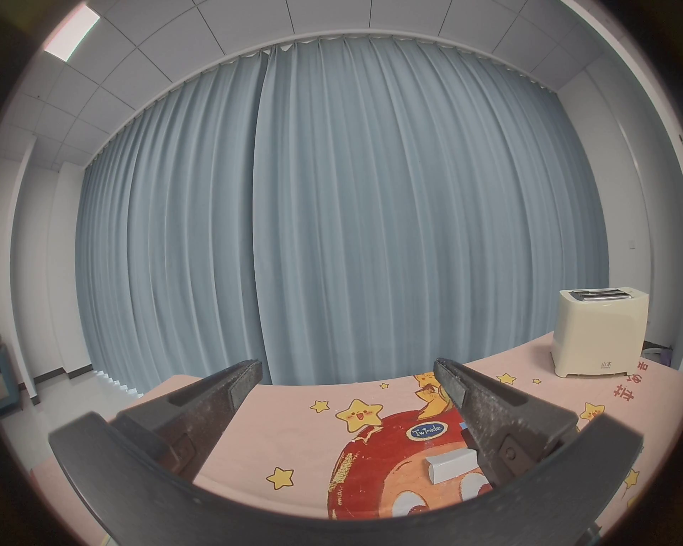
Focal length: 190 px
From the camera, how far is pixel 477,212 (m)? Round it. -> 0.83
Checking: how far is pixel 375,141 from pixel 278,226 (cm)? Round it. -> 68
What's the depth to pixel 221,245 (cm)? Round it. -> 87
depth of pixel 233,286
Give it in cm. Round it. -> 88
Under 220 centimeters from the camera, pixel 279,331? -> yes
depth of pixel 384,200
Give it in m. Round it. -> 0.85
